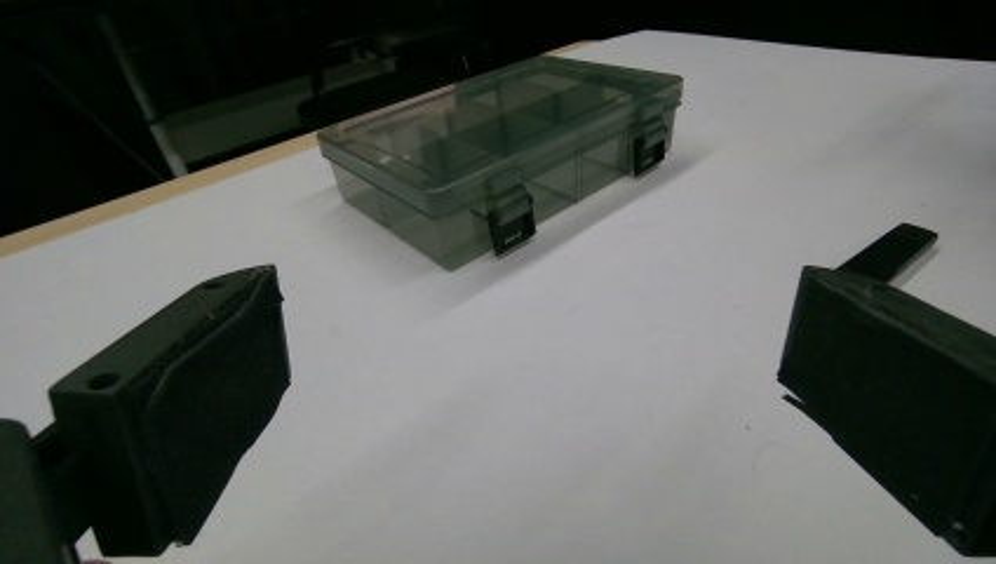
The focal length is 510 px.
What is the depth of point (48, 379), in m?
0.230
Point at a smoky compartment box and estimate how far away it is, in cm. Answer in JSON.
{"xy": [445, 179], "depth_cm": 24.4}
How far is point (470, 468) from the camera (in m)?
0.174
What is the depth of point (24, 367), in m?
0.237
